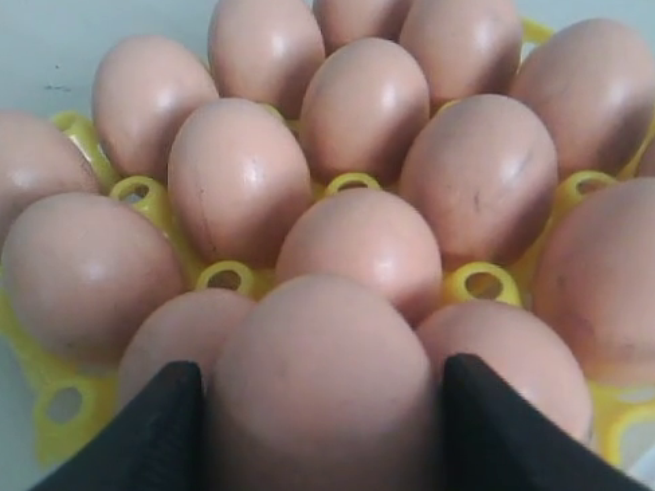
Camera distance of pixel (392, 39), in centimeters? Digits only.
24.8
In this picture, how far from the camera is the seated eggs at (240, 176), in centimeters? Digits only.
17.8
Which of the two, pixel (274, 228) or pixel (556, 356), is further from the camera?
pixel (274, 228)
What's the as-the-crow-flies distance from pixel (512, 236) to pixel (556, 356), in centimeters? Digits only.
4.7
From where this photo was taken, how far away is pixel (380, 31), in centimeters? Digits only.
24.5
How much distance lies between the seated eggs at (240, 176) and pixel (499, 298), point to point, in centimeters? Digits only.
7.4
